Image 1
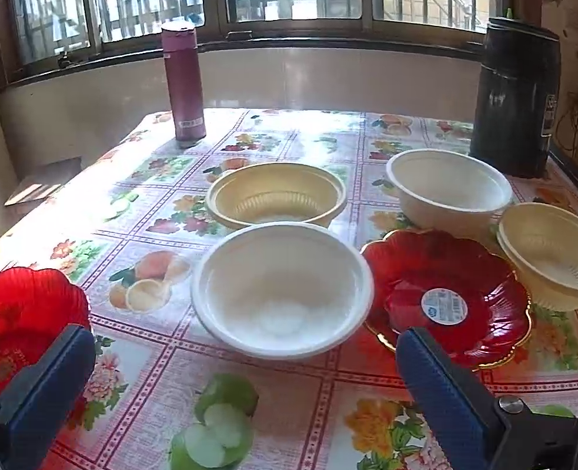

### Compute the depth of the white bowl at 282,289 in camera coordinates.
about 31.6 cm

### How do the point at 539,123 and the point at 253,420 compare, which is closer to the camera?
the point at 253,420

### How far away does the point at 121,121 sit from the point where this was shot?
about 149.0 cm

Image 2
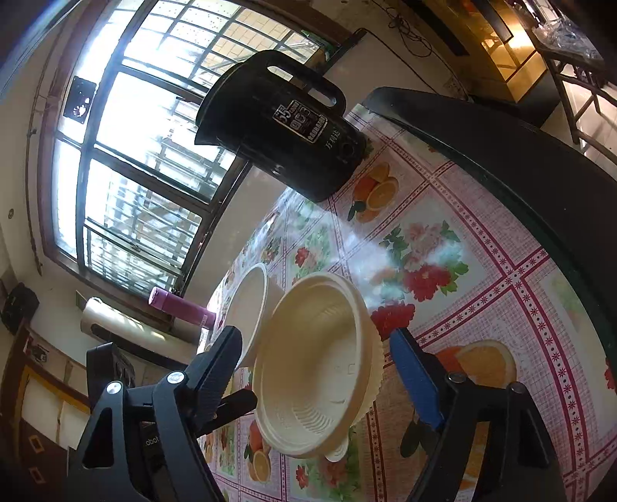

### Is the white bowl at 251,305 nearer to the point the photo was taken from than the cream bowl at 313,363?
no

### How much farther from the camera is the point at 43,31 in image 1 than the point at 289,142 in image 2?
108.8 cm

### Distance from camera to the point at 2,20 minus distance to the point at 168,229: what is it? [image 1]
about 86.0 cm

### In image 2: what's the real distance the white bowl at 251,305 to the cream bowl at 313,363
about 16.5 cm

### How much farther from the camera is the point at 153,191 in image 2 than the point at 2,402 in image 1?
118.4 cm

